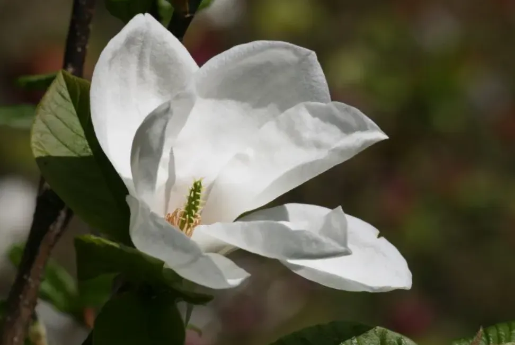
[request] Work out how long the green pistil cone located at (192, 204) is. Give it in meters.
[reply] about 0.02 meters
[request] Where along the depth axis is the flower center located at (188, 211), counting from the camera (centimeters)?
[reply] about 47 centimeters
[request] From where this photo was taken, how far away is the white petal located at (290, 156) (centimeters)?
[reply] about 45 centimeters
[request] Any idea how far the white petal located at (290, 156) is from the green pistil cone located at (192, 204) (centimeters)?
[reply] about 5 centimeters
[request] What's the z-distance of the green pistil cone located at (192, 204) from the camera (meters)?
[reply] about 0.46 meters
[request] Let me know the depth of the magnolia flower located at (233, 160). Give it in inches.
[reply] about 18 inches
